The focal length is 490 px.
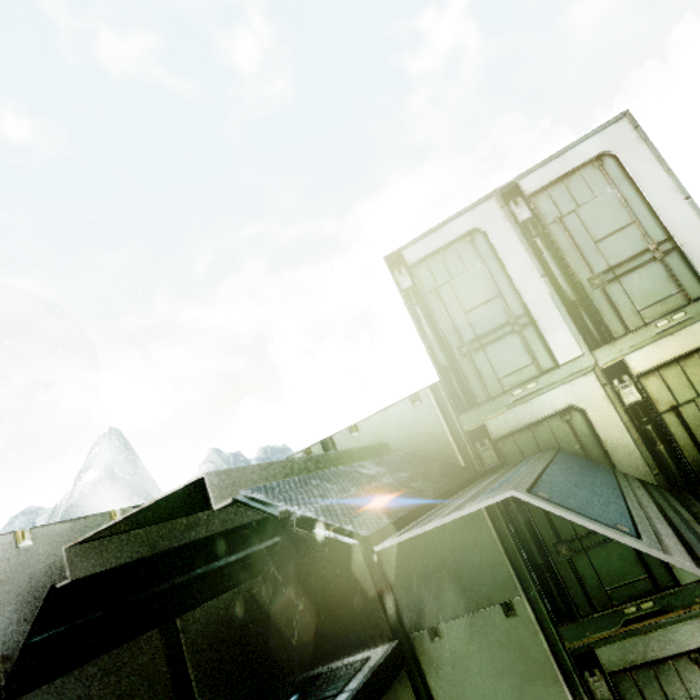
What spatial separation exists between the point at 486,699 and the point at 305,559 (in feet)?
9.17

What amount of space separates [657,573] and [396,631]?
3191mm

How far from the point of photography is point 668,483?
5.17m

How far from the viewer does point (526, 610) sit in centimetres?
569

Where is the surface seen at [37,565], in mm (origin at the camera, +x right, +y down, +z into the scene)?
(-2931, 2031, 4965)

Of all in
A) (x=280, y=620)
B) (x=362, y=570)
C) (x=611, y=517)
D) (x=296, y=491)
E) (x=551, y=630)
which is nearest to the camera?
(x=611, y=517)

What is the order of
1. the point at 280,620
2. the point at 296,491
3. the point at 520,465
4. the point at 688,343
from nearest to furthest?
the point at 296,491 → the point at 520,465 → the point at 688,343 → the point at 280,620

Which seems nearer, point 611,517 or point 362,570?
point 611,517

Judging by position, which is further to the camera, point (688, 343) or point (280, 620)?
point (280, 620)

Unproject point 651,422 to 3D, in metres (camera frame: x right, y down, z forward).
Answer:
(3.41, 0.81, 5.34)

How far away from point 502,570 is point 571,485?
295 cm

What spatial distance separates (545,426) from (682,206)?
9.86 feet

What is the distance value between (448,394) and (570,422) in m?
1.51

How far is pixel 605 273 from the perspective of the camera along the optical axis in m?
5.69

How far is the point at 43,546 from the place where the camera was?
5.08m

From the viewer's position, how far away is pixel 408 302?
6817 mm

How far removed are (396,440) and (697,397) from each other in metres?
3.57

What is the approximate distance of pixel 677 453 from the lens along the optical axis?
17.0ft

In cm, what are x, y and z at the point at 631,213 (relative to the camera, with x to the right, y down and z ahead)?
(339, -165, 563)

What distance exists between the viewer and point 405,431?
6.58 metres

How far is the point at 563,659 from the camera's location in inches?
215

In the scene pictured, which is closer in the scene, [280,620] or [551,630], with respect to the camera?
[551,630]

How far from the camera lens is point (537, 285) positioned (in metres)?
6.00
